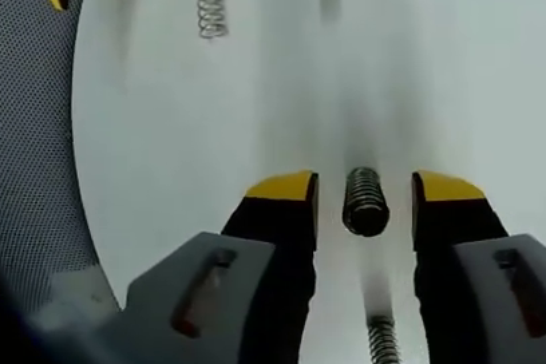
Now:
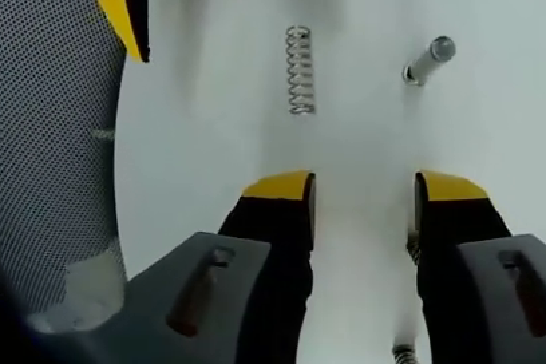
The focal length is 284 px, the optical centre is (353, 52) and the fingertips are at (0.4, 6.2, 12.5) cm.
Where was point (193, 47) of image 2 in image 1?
[130, 12]
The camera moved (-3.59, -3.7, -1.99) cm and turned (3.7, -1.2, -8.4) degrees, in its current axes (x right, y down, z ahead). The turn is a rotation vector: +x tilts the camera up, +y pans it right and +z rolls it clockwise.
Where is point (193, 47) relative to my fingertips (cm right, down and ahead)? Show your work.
Same point in image 1: (130, 12)
Lens distortion: too large to triangulate
Depth by eye ≈ 17.6 cm
Right of the camera ≈ -11.2 cm
Down from the camera ≈ -0.3 cm
From the fingertips = (right, down, depth) - fingertips = (-11.2, -0.3, 17.6) - (0.4, 6.2, 12.5) = (-11.6, -6.5, 5.1) cm
Between the fingers? no
